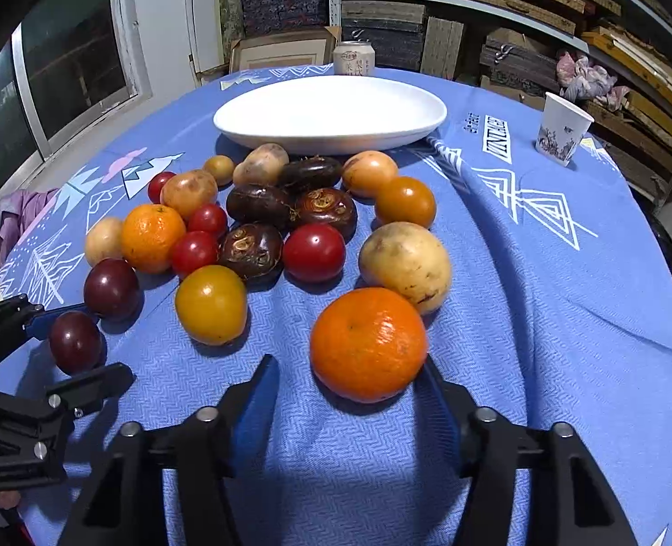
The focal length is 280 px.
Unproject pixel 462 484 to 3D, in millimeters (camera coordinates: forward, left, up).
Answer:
(82, -51, -86)

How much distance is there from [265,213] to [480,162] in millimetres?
212

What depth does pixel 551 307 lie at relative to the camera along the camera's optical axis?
0.385 feet

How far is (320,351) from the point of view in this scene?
0.101 m

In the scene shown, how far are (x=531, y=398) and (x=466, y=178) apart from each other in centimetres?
15.9

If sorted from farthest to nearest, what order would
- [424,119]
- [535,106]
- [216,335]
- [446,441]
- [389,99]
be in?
[535,106] > [389,99] > [424,119] > [216,335] > [446,441]

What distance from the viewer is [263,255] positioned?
0.474 ft

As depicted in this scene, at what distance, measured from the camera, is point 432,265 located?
0.364 feet

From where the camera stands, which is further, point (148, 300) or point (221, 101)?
point (221, 101)

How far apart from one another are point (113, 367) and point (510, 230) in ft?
0.775

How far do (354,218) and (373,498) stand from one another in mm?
148

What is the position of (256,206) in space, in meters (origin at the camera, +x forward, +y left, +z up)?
(0.151, 0.045, 0.038)

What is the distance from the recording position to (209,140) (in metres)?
0.291

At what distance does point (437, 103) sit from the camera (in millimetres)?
264

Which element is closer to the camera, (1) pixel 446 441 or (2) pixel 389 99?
(1) pixel 446 441

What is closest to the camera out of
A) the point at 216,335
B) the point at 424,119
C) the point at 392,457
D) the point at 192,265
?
the point at 392,457

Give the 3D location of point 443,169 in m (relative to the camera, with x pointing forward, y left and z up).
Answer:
(0.226, -0.094, 0.093)

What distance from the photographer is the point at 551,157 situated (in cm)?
25.6

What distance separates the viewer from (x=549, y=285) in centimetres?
13.8

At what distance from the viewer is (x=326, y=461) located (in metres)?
0.094

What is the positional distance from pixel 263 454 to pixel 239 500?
25mm

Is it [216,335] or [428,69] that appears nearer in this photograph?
[216,335]

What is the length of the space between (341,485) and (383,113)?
0.353m
